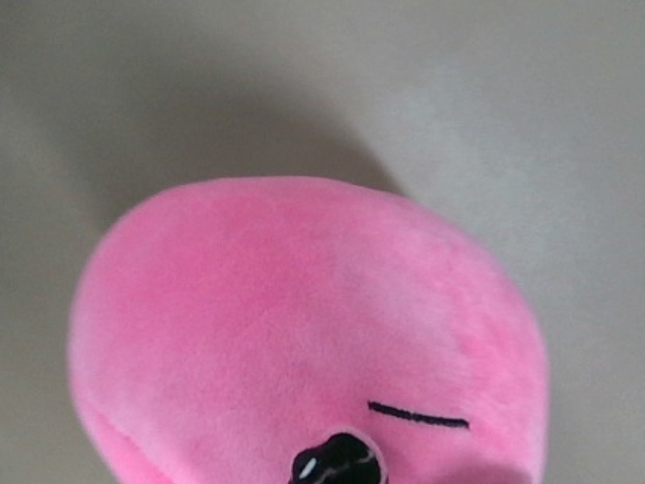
Estimate how far the spot at (475, 472) lies from the spot at (317, 251) in the physical scene. [meters] Answer in a sentence.

The actual distance between the spot at (317, 251) and the spot at (475, 472) is close to 0.112 meters.

depth from camera for the spot at (334, 320)
[meters] Tell me briefly.

The depth of the spot at (334, 320) is 0.222 meters.

How far back from the lens is the spot at (577, 202), in meters? Answer in a sentence.

The distance between the lens and the spot at (577, 202) is 0.369 meters.

Can you tell me which is farther away, the spot at (317, 251) or the spot at (317, 96)? Answer in a sentence.

Of the spot at (317, 251) and the spot at (317, 96), the camera is farther from the spot at (317, 96).

How far is the spot at (111, 35) from where the picture was taken, in meters? Answer in a sentence.

The camera is separated from the spot at (111, 35) by 0.368 meters.

hey which is further back, the spot at (475, 472) or the spot at (32, 392)
Answer in a sentence.

Of the pair the spot at (475, 472) and the spot at (32, 392), the one farther out is the spot at (32, 392).

